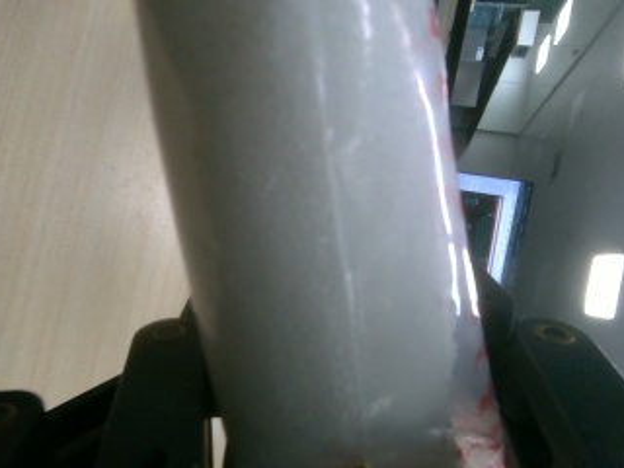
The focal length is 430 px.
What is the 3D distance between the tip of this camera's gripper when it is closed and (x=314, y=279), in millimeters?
57

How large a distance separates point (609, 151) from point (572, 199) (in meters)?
0.49

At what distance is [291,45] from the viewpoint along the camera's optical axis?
0.05 metres

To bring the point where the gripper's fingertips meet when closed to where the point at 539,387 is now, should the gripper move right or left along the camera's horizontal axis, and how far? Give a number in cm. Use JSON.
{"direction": "right", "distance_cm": 2.9}

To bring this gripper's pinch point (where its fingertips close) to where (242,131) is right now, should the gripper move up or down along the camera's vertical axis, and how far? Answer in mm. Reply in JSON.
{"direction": "up", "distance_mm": 19}

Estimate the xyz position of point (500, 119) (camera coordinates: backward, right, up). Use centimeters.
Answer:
(-390.1, 170.4, 103.7)

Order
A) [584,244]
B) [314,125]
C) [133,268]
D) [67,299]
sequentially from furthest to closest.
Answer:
[584,244]
[133,268]
[67,299]
[314,125]

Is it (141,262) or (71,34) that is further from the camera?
(141,262)

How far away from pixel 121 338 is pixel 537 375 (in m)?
0.25

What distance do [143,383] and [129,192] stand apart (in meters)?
0.20

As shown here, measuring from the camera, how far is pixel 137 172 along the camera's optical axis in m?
0.24

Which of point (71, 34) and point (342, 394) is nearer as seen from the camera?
point (342, 394)

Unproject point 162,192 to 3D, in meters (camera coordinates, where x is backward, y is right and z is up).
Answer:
(-0.270, -0.097, 0.027)

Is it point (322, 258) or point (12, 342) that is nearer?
point (322, 258)

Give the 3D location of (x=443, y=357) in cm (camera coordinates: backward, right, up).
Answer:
(-6.2, 1.9, -1.8)

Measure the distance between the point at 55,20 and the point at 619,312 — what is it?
3642 mm

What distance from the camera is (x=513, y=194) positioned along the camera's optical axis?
368.8cm

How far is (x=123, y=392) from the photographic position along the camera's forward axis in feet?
0.20

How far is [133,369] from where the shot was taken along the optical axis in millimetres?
67

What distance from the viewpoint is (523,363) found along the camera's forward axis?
2.72 inches

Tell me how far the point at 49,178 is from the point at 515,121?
170.15 inches

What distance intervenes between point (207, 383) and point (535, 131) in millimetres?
4366

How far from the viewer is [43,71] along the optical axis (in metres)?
0.17

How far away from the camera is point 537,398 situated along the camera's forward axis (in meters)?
0.06

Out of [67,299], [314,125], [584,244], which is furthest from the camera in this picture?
[584,244]

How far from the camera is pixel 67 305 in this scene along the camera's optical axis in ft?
0.69

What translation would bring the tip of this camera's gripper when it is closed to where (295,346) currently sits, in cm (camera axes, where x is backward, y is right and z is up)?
(5.5, -0.7, -0.9)
